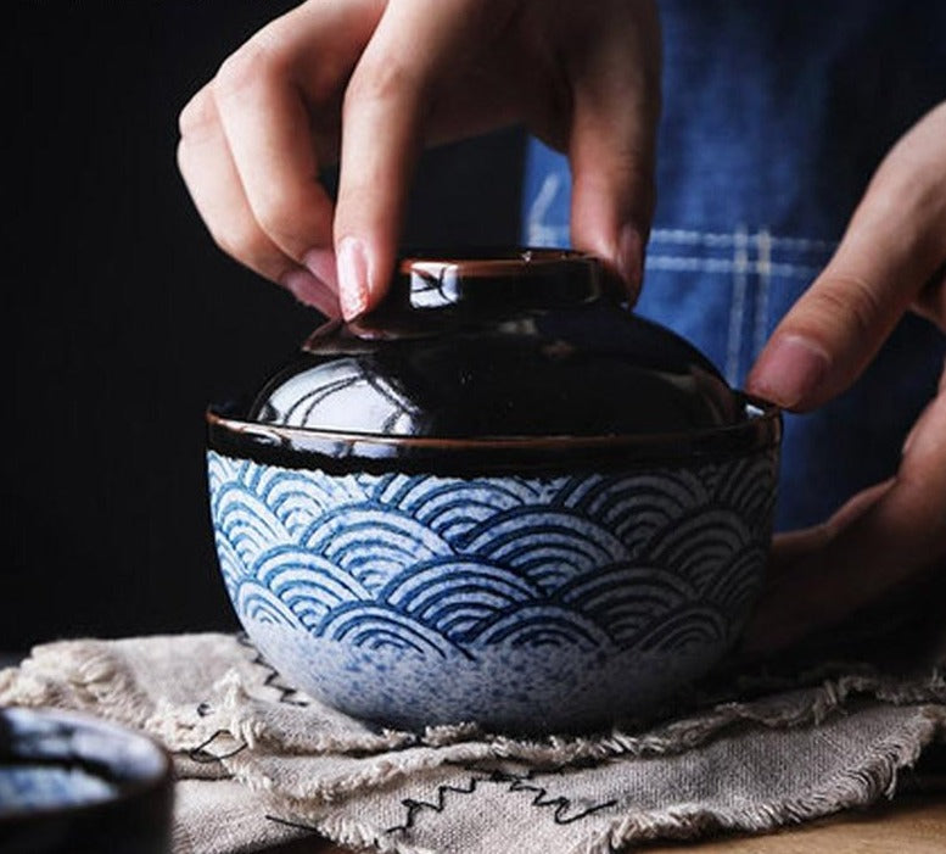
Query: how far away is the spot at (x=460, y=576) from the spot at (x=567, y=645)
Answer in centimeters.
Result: ~3.0 cm.
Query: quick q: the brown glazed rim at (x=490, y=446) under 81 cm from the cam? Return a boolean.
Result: True
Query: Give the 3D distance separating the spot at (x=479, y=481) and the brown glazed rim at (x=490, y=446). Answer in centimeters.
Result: ~0.9 cm.
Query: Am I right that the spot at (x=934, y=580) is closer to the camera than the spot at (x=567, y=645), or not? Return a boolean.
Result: False
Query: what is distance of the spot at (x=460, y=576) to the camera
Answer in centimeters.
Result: ~56.7 cm.
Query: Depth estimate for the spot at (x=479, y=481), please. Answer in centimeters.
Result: ~55.9 cm.
